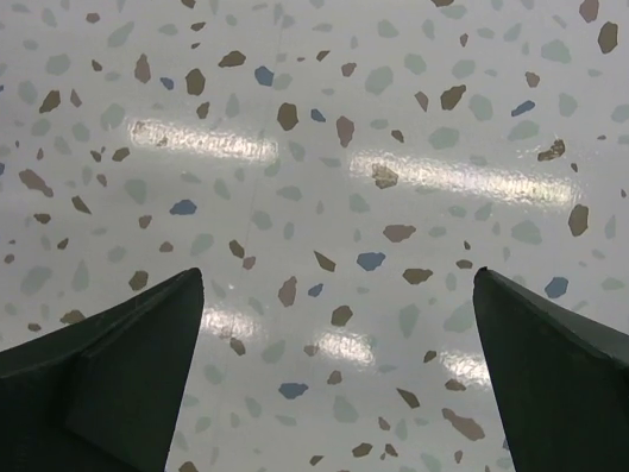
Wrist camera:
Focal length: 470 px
Of the surface at (108,113) and the surface at (587,86), the one nearer the lens is the surface at (587,86).
In this photo, of the surface at (43,402) and the surface at (276,20), the one closer to the camera is the surface at (43,402).
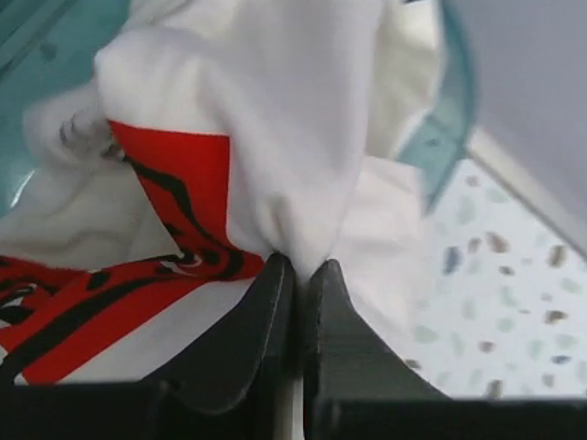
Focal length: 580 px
Of the surface at (268,142) and the surface at (65,9), the one nearer the lens is the surface at (268,142).
In this photo, of the surface at (344,130) and the surface at (536,225), the one closer to the camera is the surface at (344,130).
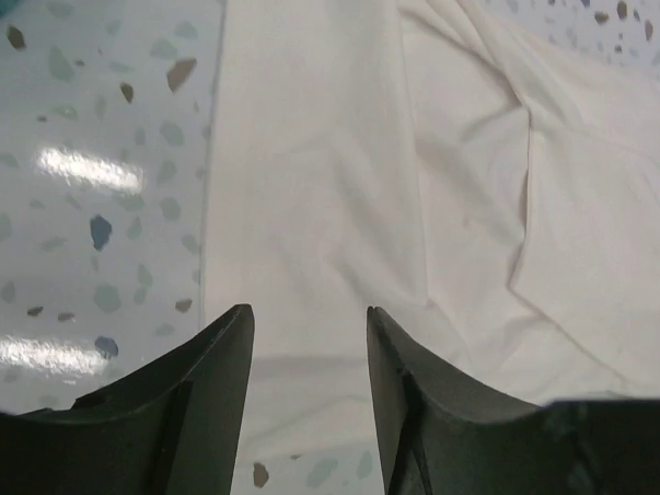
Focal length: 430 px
Of the surface at (97,296) and the surface at (543,342), the one nearer the lens is the surface at (97,296).
In this photo, of the surface at (360,269) and the surface at (119,141), the one closer to the camera is the surface at (119,141).
